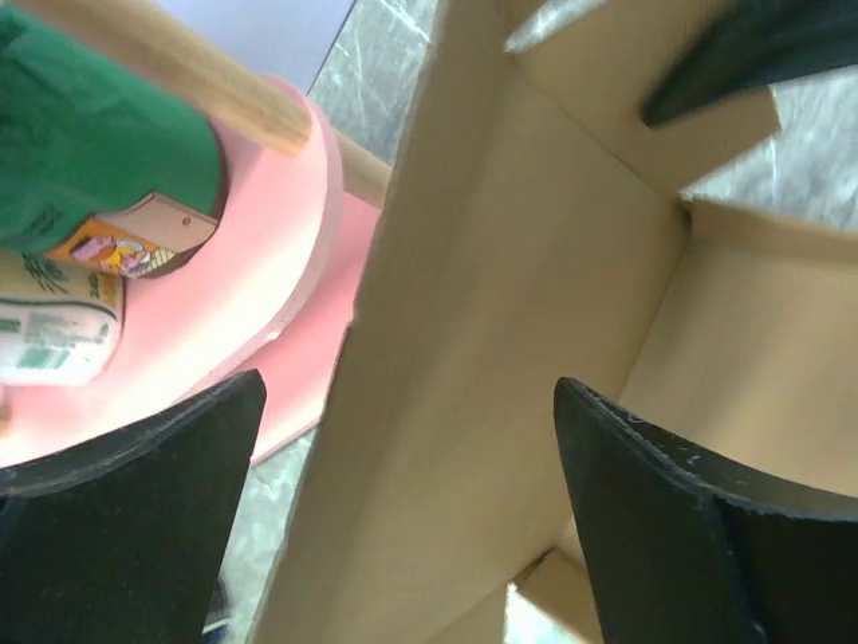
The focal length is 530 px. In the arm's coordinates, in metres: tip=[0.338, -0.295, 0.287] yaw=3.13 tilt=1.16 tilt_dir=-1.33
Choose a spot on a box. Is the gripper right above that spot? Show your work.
Box: at (540, 254)
Where the gripper would land: (406, 387)
Error right in the picture ≈ 0.025 m
Error up in the picture ≈ 0.051 m
Picture right, in the arm's axes = (cos(yaw), sin(yaw)) = (cos(3.13), sin(3.13)) = (-1.000, 0.012)
Picture up, in the arm's axes = (-sin(yaw), cos(yaw)) = (-0.012, -1.000)
Move = error right * picture right + error up * picture up = 0.025 * (-1.000, 0.012) + 0.051 * (-0.012, -1.000) = (-0.026, -0.051) m
Target = tip + move = (0.338, -0.295) + (-0.026, -0.051) = (0.312, -0.346) m
Distance to move = sqrt((-0.026)^2 + (-0.051)^2) = 0.057 m
Lined up (within 0.02 m)? 0.057 >= 0.02, so no
